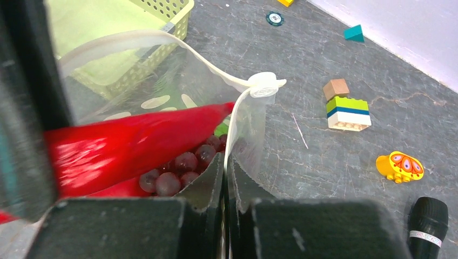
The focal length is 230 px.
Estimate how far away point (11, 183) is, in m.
0.07
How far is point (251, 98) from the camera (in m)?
0.14
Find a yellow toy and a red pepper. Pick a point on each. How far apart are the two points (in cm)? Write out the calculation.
Yellow toy: pixel (398, 167), depth ≈ 38.5 cm
Red pepper: pixel (103, 152), depth ≈ 8.6 cm
Gap in the image plane ≈ 33.4 cm
Depth gap = 38.5 - 8.6 = 29.9 cm
Distance = √(gap in the image plane² + depth gap²) = √(33.4² + 29.9²) = 44.8 cm
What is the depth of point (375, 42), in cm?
53.3
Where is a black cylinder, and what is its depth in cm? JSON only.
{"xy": [428, 218], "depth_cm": 35.6}
